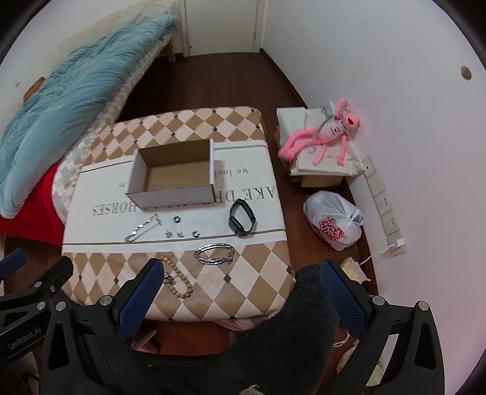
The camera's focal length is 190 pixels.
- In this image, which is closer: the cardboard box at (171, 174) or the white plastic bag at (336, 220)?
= cardboard box
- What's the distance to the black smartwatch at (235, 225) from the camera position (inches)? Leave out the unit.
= 13.6
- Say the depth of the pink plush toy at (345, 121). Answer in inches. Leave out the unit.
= 26.3
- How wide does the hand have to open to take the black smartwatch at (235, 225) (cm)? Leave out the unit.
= 5.5
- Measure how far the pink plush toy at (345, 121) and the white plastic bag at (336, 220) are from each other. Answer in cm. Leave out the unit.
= 43.3
